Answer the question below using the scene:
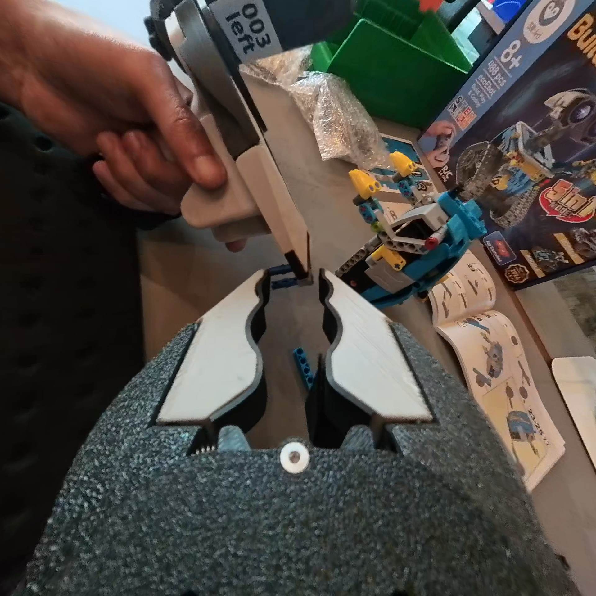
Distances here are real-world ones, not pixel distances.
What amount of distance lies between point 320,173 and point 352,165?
67mm

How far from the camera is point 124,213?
0.185m

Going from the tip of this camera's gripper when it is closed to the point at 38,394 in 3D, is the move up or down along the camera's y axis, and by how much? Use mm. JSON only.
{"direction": "down", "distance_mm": 64}

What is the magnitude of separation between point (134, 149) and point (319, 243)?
0.579ft

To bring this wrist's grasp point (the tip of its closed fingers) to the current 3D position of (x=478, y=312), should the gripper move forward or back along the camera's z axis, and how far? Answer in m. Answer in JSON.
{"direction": "forward", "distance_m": 0.182}

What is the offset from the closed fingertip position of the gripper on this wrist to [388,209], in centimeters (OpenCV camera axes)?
(12.7, -10.8, 19.8)

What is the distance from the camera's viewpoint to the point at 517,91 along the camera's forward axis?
336 millimetres

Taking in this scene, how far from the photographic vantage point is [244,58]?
0.565 feet

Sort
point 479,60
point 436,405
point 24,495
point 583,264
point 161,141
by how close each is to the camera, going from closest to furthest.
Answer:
point 436,405
point 24,495
point 161,141
point 583,264
point 479,60

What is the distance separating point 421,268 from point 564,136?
32.1cm

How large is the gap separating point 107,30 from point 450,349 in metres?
0.374

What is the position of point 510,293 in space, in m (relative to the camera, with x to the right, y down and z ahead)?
(0.341, -0.008, 0.400)

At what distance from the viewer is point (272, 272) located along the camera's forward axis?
144 mm

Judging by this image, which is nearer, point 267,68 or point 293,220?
point 293,220

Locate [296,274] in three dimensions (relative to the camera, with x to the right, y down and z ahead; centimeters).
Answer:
(-0.1, -1.2, 13.2)

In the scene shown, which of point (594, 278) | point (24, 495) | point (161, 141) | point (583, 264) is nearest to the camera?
point (24, 495)

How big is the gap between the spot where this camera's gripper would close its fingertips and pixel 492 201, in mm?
414

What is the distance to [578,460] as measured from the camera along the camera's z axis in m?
0.309

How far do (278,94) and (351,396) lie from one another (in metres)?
0.421

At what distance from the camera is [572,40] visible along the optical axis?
285 mm

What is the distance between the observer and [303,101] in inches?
13.05

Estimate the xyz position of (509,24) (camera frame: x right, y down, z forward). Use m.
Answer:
(0.276, -0.357, 0.326)

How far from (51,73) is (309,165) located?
0.244 meters

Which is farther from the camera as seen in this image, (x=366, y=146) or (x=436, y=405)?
(x=366, y=146)

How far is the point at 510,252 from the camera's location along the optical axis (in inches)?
15.48

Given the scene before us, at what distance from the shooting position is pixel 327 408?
0.257 ft

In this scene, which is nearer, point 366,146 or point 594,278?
point 366,146
